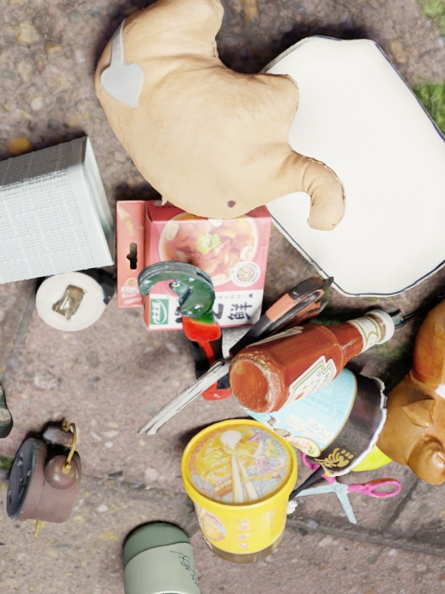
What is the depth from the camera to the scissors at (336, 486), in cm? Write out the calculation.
Edges: (296, 492), (399, 491)
Real size across the view ≈ 11.6 cm
Size in pixels = √((399 - 296)² + (492 - 491)²) = 103 px
Focal length ≈ 760 px
Depth = focal length × real size / size in pixels = 760 × 11.6 / 103 = 85.6 cm
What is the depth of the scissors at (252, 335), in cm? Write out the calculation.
Edges: (137, 432), (327, 278)
Real size across the view ≈ 22.7 cm
Size in pixels = √((327 - 137)² + (432 - 278)²) = 245 px
Depth = focal length × real size / size in pixels = 760 × 22.7 / 245 = 70.4 cm
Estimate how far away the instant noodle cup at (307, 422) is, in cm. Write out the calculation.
Edges: (248, 410), (338, 475)
Real size across the view ≈ 11.2 cm
Size in pixels = √((338 - 248)² + (475 - 410)²) = 111 px
Depth = focal length × real size / size in pixels = 760 × 11.2 / 111 = 76.7 cm
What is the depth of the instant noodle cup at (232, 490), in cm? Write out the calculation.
Edges: (239, 418), (239, 563)
Real size across the view ≈ 15.3 cm
Size in pixels = 563 - 418 = 145 px
Depth = focal length × real size / size in pixels = 760 × 15.3 / 145 = 80.2 cm
